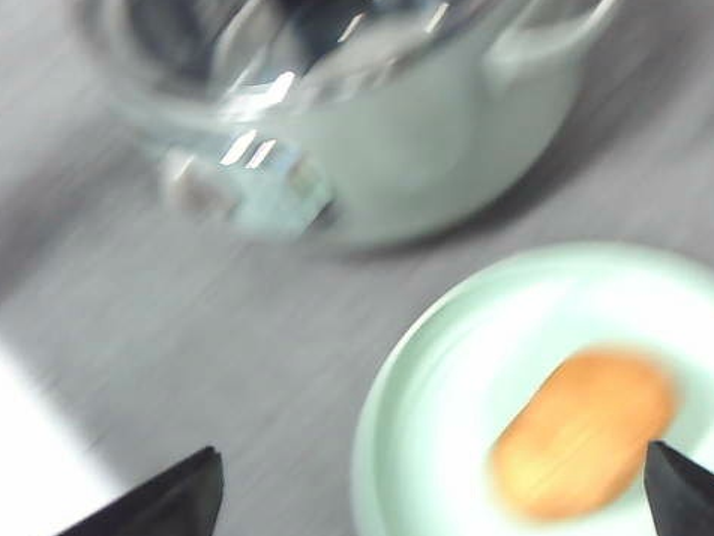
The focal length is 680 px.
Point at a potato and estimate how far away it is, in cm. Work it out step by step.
Pixel: (569, 452)
Endpoints: (521, 513), (648, 357)
Size in the image = √((648 - 521)² + (513 - 357)²) = 201 px
Physical size ≈ 8.2 cm
Distance = focal length × physical size / size in the image = 680 × 8.2 / 201 = 27.7 cm
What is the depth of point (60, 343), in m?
0.417
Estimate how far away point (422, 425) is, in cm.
33.2
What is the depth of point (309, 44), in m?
0.427
